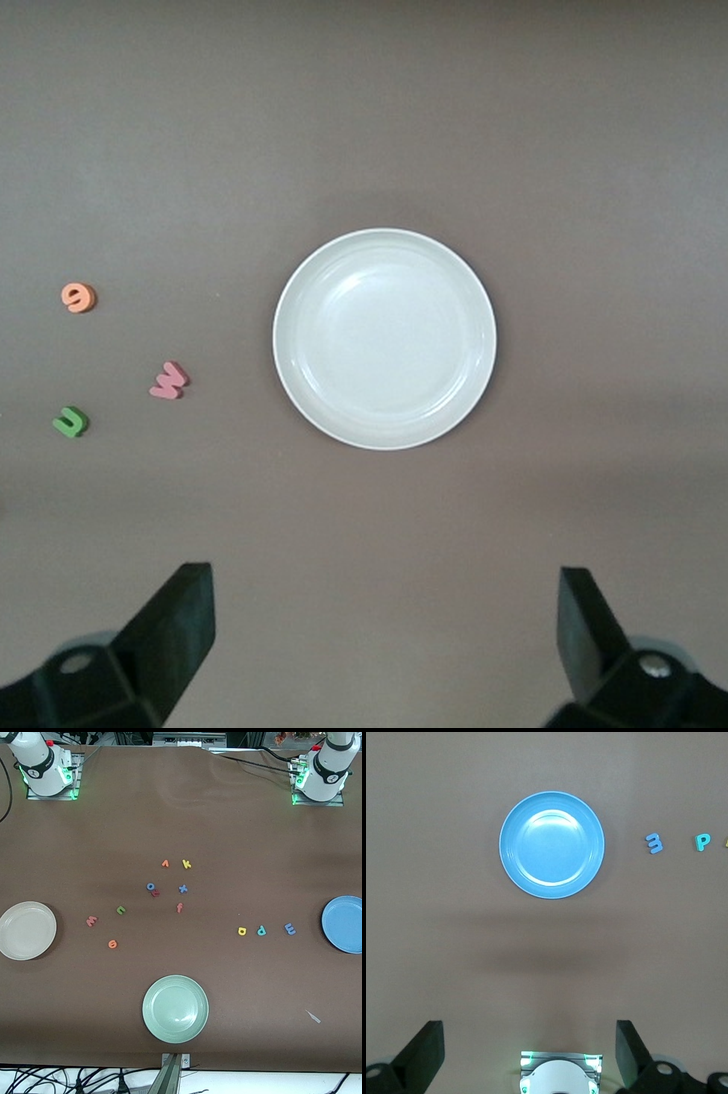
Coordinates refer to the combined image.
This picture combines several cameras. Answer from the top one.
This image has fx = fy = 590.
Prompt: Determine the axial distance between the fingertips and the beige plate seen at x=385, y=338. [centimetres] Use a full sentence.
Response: The gripper's remaining advance to be level with the beige plate seen at x=385, y=338 is 38.5 cm.

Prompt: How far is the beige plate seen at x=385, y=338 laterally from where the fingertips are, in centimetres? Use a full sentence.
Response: The side-to-side move that centers the gripper on the beige plate seen at x=385, y=338 is 2.6 cm left.

